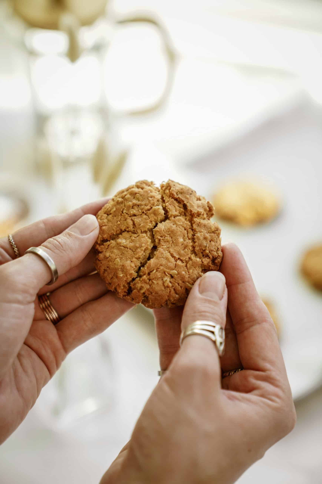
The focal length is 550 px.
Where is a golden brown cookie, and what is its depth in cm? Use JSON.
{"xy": [157, 243], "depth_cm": 31.8}
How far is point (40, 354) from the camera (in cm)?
33.8
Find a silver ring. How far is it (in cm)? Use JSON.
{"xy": [207, 333], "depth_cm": 27.7}
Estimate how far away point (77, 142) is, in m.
0.51
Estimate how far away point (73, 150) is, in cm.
50.2
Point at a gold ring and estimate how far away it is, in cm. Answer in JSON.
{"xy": [48, 309], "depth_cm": 35.4}
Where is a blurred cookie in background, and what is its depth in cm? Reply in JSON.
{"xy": [246, 202], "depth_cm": 49.4}
